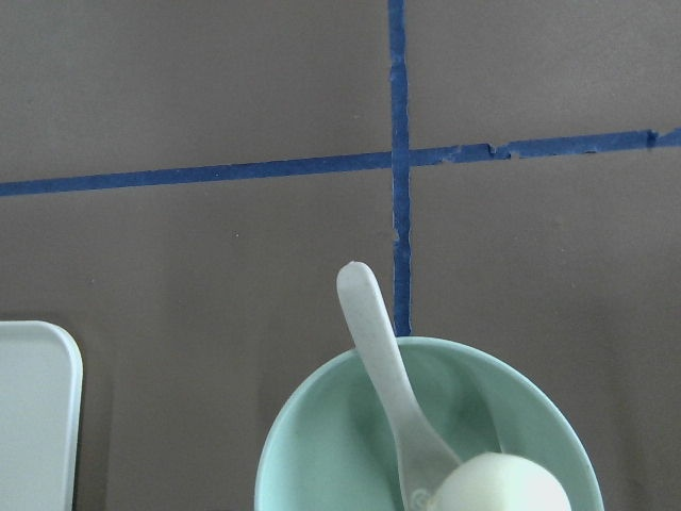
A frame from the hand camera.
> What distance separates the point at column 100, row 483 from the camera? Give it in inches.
About 11.4 inches.
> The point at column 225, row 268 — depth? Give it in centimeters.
Roughly 29.5 centimeters.
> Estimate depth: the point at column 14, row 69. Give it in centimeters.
Looks like 36.3 centimeters.
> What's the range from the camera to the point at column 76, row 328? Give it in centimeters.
I'd estimate 31.3 centimeters.
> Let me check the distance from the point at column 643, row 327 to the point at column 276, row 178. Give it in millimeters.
Estimated: 211 millimeters.
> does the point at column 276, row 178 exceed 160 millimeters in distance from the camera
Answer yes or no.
yes
